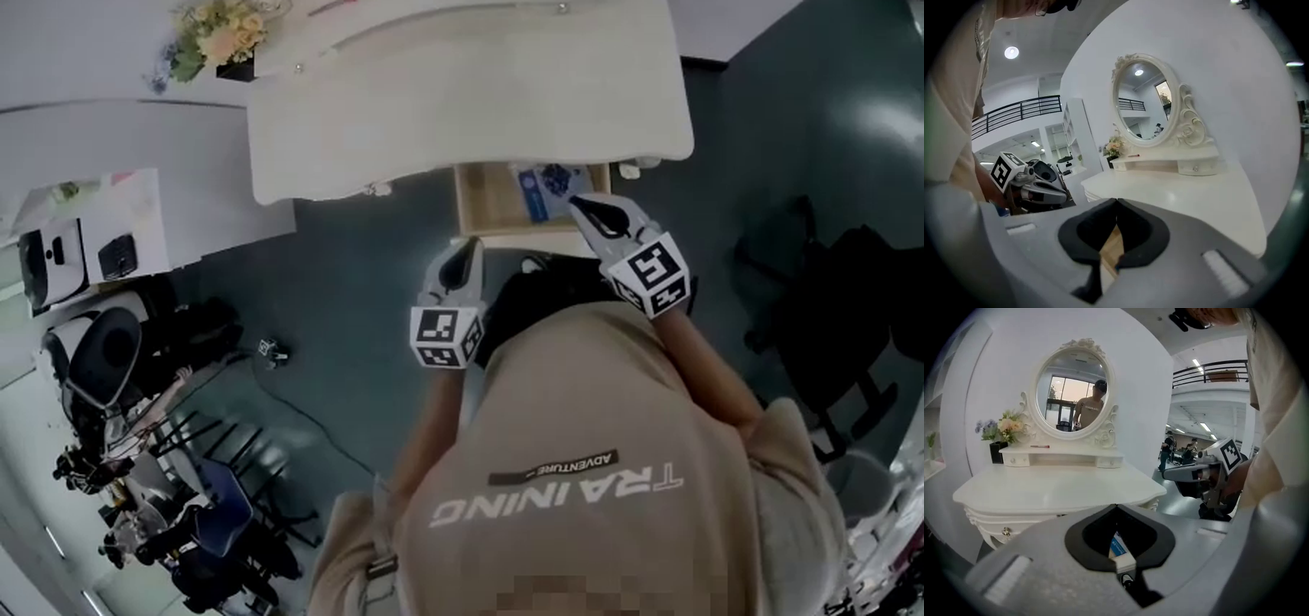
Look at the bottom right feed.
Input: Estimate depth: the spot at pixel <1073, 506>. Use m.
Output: 0.264 metres
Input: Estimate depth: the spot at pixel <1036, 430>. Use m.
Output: 0.430 metres
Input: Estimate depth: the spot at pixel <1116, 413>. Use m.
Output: 0.611 metres
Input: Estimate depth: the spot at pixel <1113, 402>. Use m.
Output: 0.563 metres
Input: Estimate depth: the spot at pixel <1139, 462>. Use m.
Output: 0.893 metres
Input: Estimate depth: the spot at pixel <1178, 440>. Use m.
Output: 5.151 metres
